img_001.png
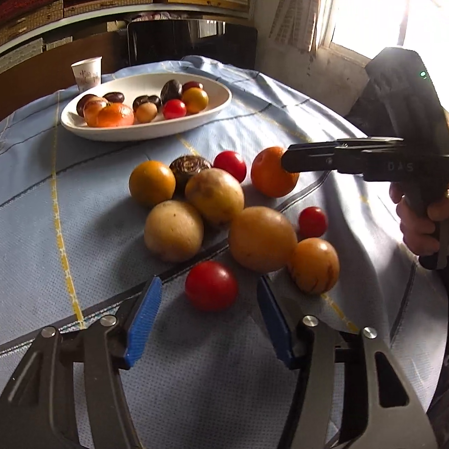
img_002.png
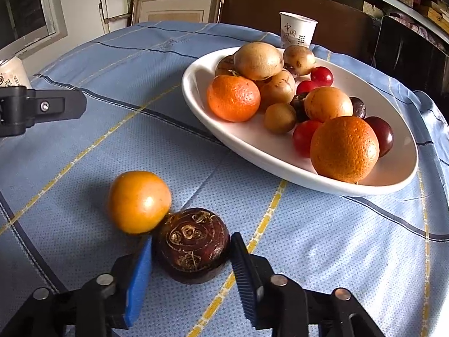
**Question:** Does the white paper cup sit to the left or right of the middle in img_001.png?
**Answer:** left

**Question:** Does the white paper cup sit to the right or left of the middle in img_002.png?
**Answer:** right

